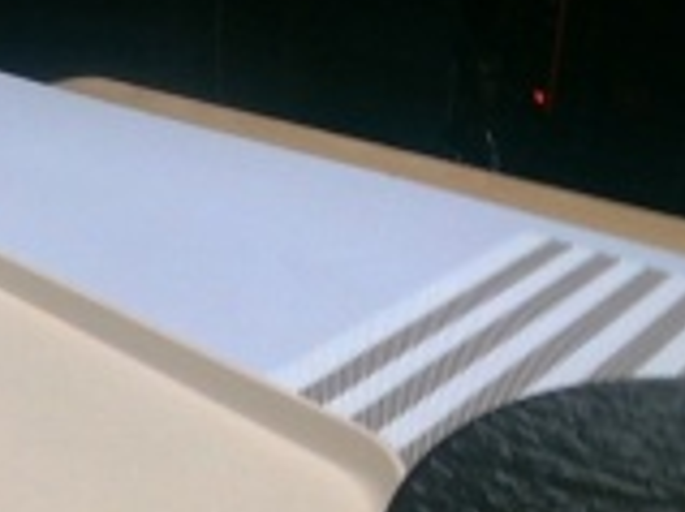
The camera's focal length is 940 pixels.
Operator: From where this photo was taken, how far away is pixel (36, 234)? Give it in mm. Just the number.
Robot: 443
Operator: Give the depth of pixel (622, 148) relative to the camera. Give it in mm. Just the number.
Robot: 1841
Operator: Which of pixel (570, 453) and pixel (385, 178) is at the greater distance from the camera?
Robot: pixel (385, 178)
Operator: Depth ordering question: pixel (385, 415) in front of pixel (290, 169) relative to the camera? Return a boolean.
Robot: true
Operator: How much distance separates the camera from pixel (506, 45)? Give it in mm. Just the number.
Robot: 1874
